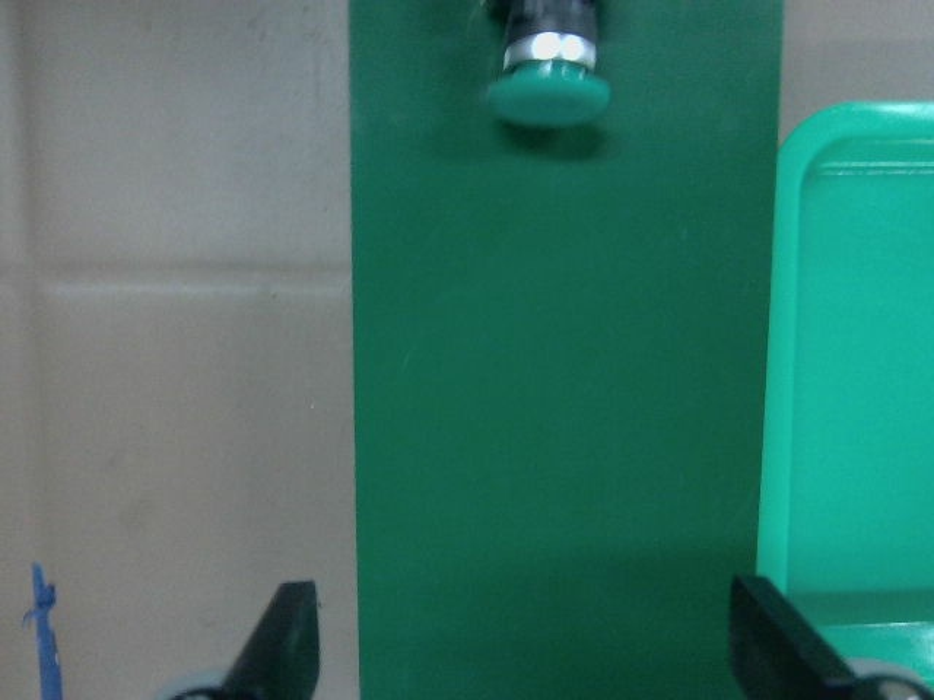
How far away from the viewer does the green-capped button sit?
Options: 23 inches | 9 inches | 14 inches | 37 inches
Answer: 9 inches
width check, the green-capped button vs 0.44 inches: is it wider
Options: Yes | No
Answer: Yes
